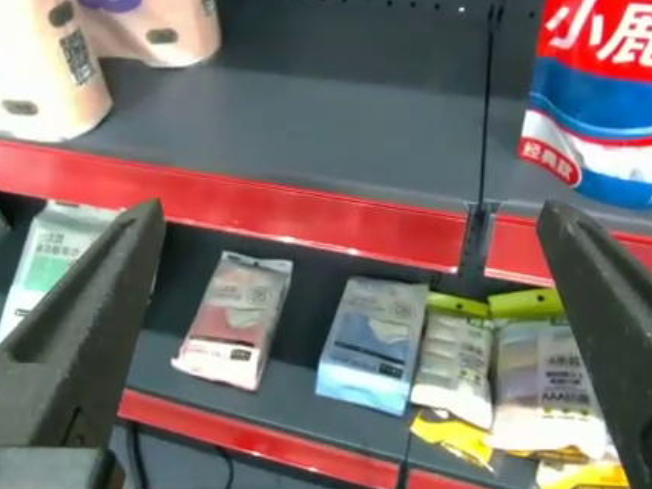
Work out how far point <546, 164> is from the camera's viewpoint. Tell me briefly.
33.6 centimeters from the camera.

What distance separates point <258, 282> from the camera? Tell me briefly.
It's 75.2 centimeters away.

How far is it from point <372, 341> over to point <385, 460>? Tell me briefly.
approx 14.3 centimeters

